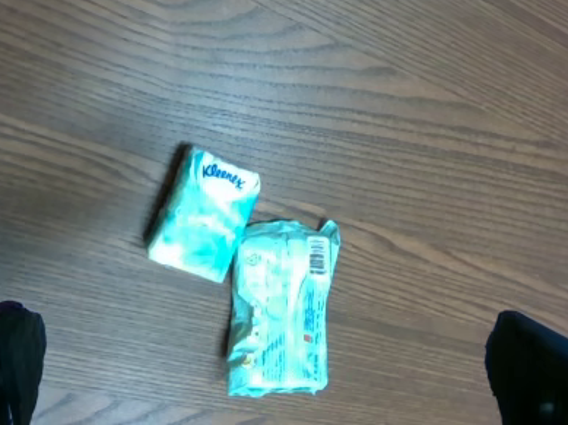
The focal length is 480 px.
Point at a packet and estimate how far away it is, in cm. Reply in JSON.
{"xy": [285, 256], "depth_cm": 32.2}
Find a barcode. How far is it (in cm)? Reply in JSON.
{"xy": [319, 243], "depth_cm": 33.2}
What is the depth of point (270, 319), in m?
0.325
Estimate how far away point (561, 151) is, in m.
0.433
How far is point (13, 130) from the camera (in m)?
0.283
